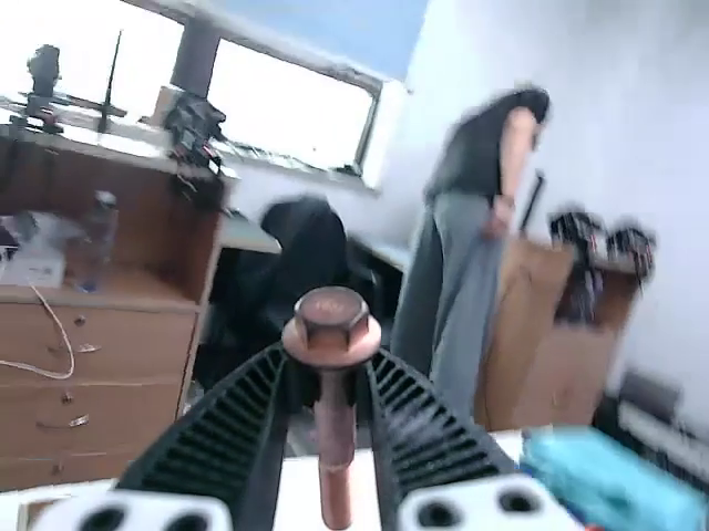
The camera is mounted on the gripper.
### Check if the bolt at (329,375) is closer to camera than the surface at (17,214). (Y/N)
Y

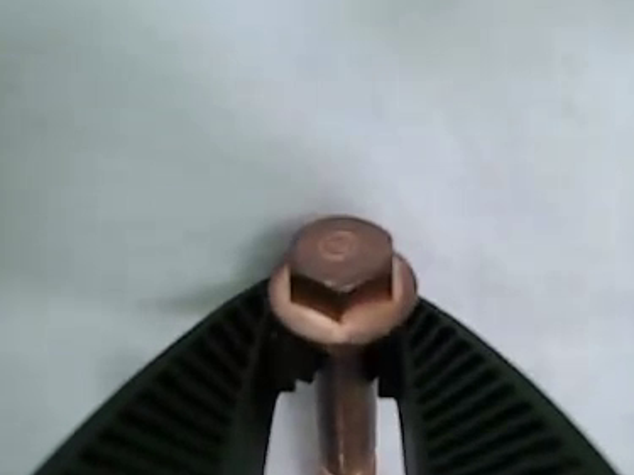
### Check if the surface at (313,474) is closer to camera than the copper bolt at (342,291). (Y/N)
N

